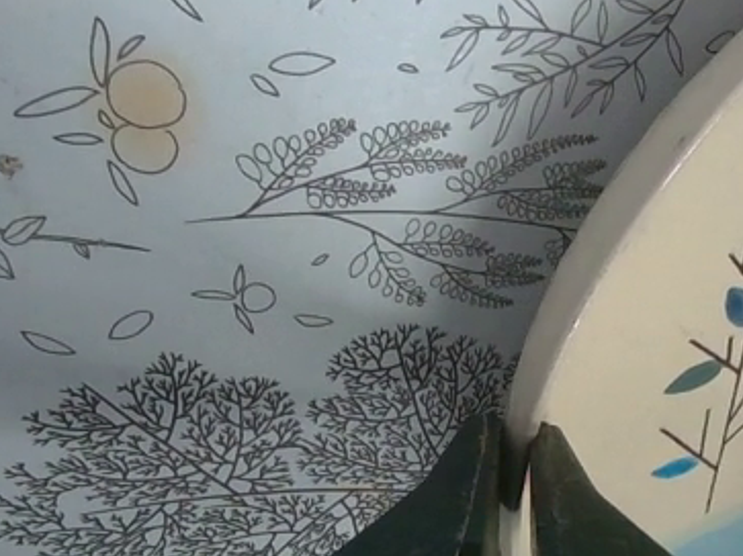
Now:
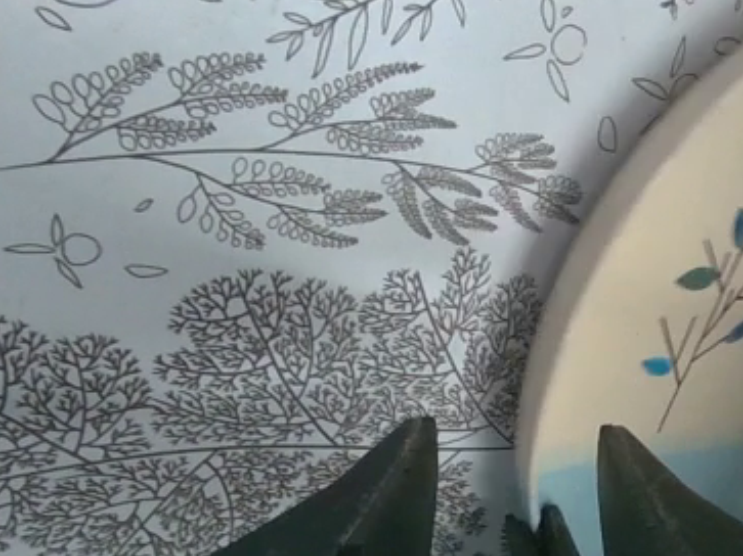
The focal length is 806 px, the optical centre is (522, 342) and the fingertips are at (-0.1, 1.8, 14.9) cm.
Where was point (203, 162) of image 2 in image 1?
[380, 222]
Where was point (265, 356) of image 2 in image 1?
[410, 406]
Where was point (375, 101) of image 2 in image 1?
[548, 170]
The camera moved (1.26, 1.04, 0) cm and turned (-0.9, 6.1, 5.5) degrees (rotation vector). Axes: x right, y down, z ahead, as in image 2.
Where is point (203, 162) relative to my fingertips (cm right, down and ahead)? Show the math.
In image 1: (380, 222)
Lens distortion: small
Without the rotation = (380, 222) rotated by (0.9, -6.1, -5.5) degrees = (277, 225)
Shift in x = 277 − 203 = 74 px
Pixels from centre = 277 − 522 = -245 px
Depth = (focal length × move right − pixels from centre × move ahead) / shift = (806 × 1.26 − (-245) × 0) / 74 = (1015.56 − 0) / 74 = 1015.56 / 74 = 13.7 cm
Right of the camera = (x − centre x) × depth / focal length = (203 − 522) × 13.7 / 806 = -5.4 cm
Down from the camera = (y − centre y) × depth / focal length = (162 − 342) × 13.7 / 806 = -3.1 cm
Offset = (right, down, depth) − fingertips = (-5.4, -3.1, 13.7) − (-0.1, 1.8, 14.9) = (-5.3, -4.9, -1.2) cm
Would the fingertips close on that exact spot? no
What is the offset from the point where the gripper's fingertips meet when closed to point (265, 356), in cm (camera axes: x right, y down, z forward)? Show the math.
In image 1: (410, 406)
Lens distortion: small
Without the rotation = (410, 406) rotated by (0.9, -6.1, -5.5) degrees = (327, 409)
Shift in x = 327 − 265 = 62 px
Pixels from centre = 327 − 522 = -195 px
Depth = (focal length × move right − pixels from centre × move ahead) / shift = (806 × 1.26 − (-195) × 0) / 62 = (1015.56 − 0) / 62 = 1015.56 / 62 = 16.4 cm
Right of the camera = (x − centre x) × depth / focal length = (265 − 522) × 16.4 / 806 = -5.2 cm
Down from the camera = (y − centre y) × depth / focal length = (356 − 342) × 16.4 / 806 = 0.3 cm
Offset = (right, down, depth) − fingertips = (-5.2, 0.3, 16.4) − (-0.1, 1.8, 14.9) = (-5.1, -1.5, 1.5) cm
Would the fingertips close on that exact spot? no
